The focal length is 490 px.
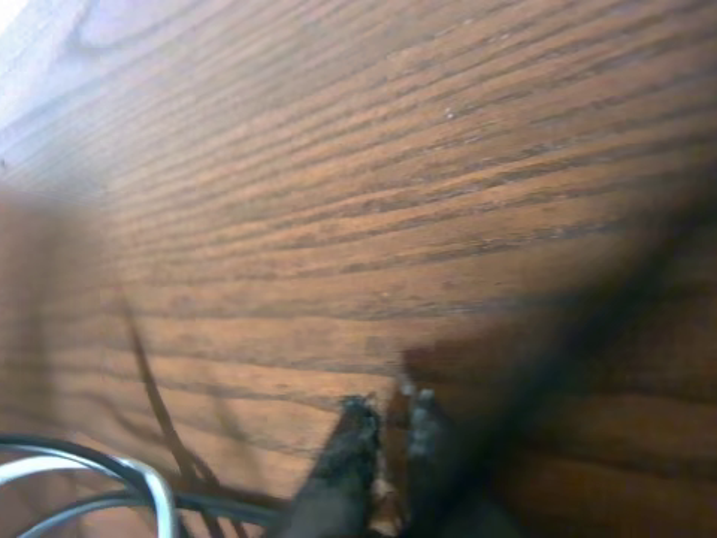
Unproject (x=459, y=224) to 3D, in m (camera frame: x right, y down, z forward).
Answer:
(0.022, -0.010, 0.106)

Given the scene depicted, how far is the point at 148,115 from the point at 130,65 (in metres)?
0.045

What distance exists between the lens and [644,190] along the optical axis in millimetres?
84

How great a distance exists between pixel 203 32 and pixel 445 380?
17.5 centimetres

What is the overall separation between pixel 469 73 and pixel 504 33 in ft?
0.038

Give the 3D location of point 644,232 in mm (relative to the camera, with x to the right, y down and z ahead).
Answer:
(51, -6, 83)

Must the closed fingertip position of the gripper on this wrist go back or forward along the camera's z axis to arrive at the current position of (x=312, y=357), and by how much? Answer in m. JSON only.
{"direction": "forward", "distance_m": 0.029}

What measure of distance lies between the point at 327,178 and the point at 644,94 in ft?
0.257

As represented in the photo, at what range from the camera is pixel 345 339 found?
118 millimetres

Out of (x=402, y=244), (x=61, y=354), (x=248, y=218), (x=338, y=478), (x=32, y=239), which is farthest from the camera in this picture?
(x=32, y=239)

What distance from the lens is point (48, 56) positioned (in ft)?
1.046

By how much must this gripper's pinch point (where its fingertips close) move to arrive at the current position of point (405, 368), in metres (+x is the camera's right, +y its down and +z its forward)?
(0.006, -0.013, 0.011)

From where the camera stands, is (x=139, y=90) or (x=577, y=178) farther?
(x=139, y=90)

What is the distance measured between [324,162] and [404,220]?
35mm

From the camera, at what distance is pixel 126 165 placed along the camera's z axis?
213mm

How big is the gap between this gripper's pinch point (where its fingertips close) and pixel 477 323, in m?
0.031

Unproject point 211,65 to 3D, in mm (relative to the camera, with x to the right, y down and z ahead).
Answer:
(-56, -79, 189)

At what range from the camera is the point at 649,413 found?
0.250ft

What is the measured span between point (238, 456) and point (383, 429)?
48mm

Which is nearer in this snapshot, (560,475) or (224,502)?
(560,475)

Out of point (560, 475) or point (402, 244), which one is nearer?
point (560, 475)

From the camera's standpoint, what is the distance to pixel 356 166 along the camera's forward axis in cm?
12.9

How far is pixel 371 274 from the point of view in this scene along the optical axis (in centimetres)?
11.8

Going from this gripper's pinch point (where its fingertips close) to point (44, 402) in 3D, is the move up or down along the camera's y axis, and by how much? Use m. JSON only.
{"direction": "down", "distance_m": 0.022}

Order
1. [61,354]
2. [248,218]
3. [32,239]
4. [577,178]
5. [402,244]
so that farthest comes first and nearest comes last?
[32,239] → [61,354] → [248,218] → [402,244] → [577,178]

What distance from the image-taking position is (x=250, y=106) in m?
0.166

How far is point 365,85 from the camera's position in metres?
0.134
